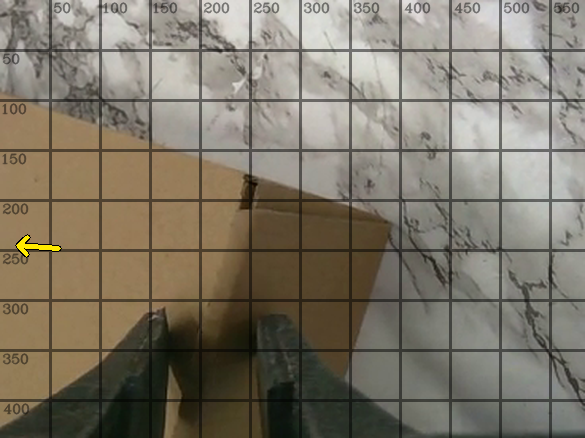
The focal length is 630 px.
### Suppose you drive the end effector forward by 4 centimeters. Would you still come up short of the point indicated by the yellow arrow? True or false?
True.

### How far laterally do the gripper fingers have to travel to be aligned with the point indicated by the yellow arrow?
6.6 centimeters to the left.

